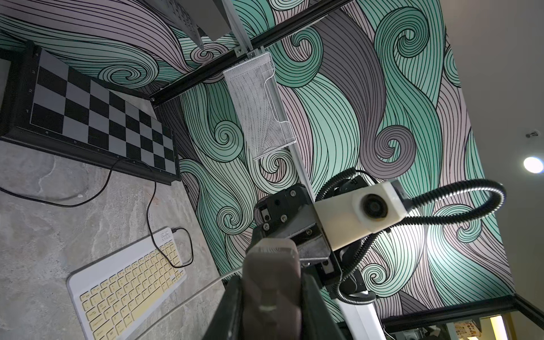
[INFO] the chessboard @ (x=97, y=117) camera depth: 41.8 centimeters
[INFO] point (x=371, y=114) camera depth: 62.5 centimeters
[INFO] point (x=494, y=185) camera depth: 15.8 centimeters
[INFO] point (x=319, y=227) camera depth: 18.4 centimeters
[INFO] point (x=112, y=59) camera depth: 48.7 centimeters
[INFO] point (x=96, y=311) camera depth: 33.9 centimeters
